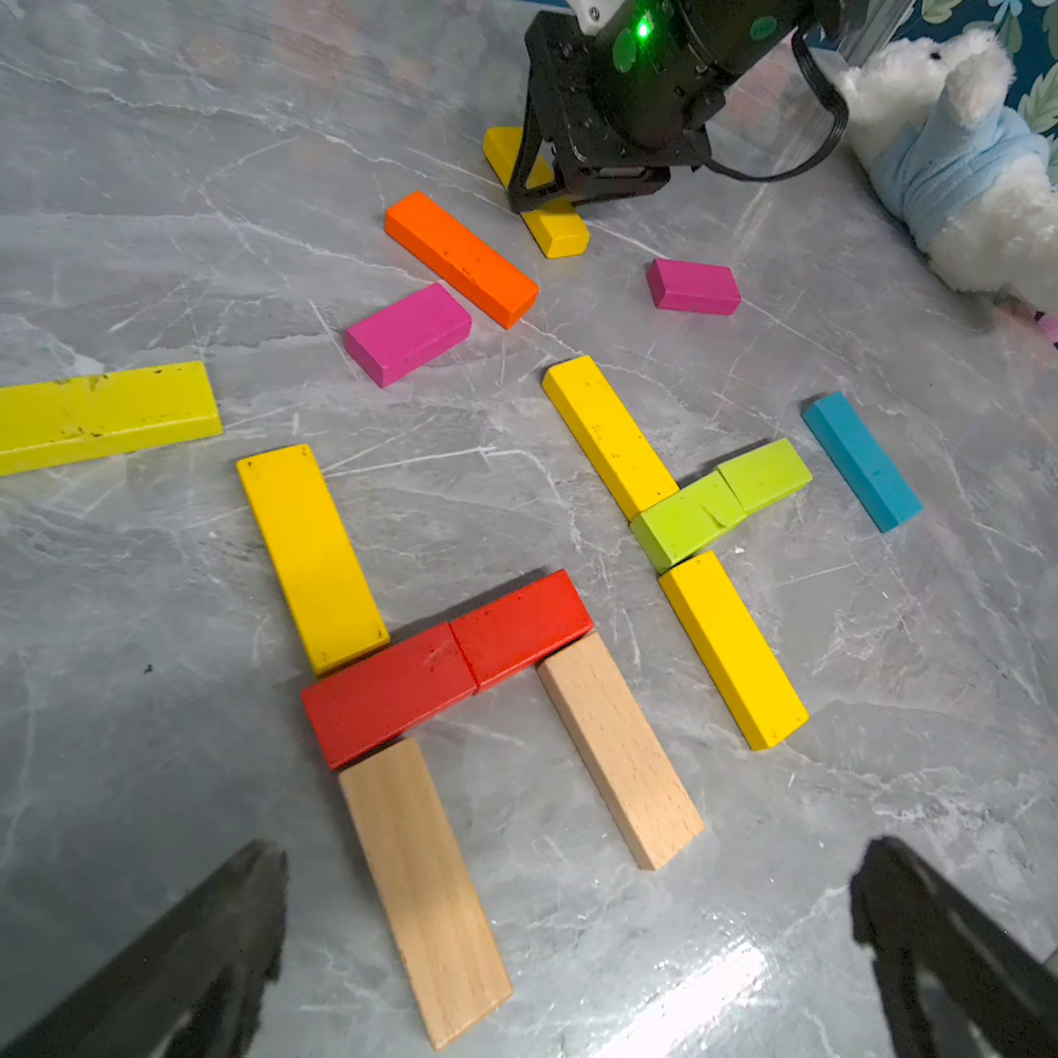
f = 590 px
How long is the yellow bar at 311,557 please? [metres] 0.091 m
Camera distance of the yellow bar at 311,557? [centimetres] 23.9 cm
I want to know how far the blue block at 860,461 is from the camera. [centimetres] 37.6 cm
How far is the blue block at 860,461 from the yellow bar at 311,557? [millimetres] 320 mm
